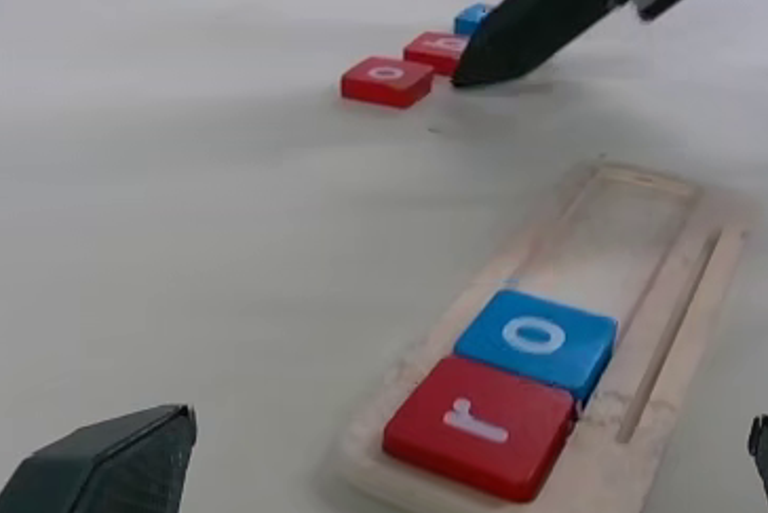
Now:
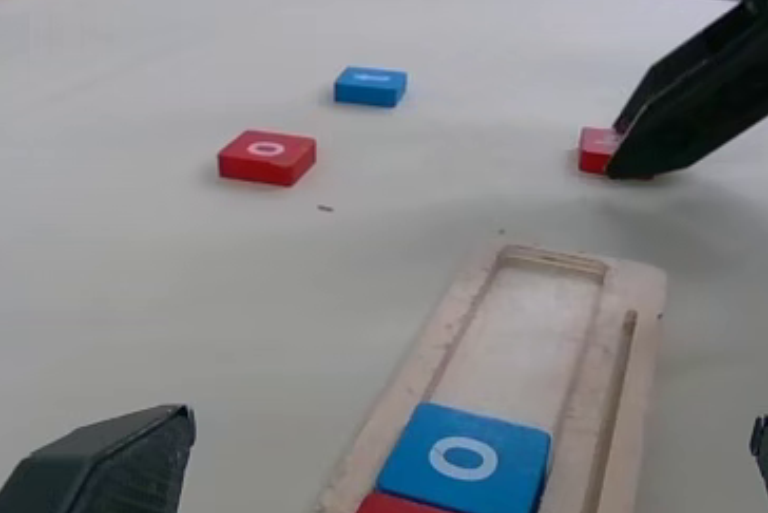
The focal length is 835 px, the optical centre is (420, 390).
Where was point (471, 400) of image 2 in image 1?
[549, 290]
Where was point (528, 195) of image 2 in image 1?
[634, 123]
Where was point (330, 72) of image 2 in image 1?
[453, 8]
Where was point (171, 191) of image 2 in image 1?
[297, 108]
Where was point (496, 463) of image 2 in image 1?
[563, 341]
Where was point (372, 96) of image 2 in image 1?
hidden
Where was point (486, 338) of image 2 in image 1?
[572, 244]
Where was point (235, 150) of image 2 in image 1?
[357, 74]
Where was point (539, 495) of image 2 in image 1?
[600, 370]
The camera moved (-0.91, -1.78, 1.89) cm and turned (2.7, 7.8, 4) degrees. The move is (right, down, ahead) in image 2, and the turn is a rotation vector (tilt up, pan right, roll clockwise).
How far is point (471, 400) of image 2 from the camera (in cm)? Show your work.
Same point in image 1: (549, 290)
Lens distortion: small
With the camera's turn undone = (549, 290) rotated by (-2.7, -7.8, -4) degrees = (428, 326)
Disparity in y = 326 - 400 = -74 px
Pixels from centre = 326 - 390 = -64 px
Depth = (focal length * move down - pixels from centre * move ahead) / disparity = (835 * (-1.78) - (-64) * 1.89) / (-74) = (-1486.3 - (-120.96)) / (-74) = -1365.34 / (-74) = 18.5 cm
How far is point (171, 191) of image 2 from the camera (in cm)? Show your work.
Same point in image 1: (297, 108)
Lens distortion: small
With the camera's turn undone = (297, 108) rotated by (-2.7, -7.8, -4) degrees = (162, 156)
Disparity in y = 156 - 191 = -35 px
Pixels from centre = 156 - 390 = -234 px
Depth = (focal length * move down - pixels from centre * move ahead) / disparity = (835 * (-1.78) - (-234) * 1.89) / (-35) = (-1486.3 - (-442.26)) / (-35) = -1044.04 / (-35) = 29.8 cm
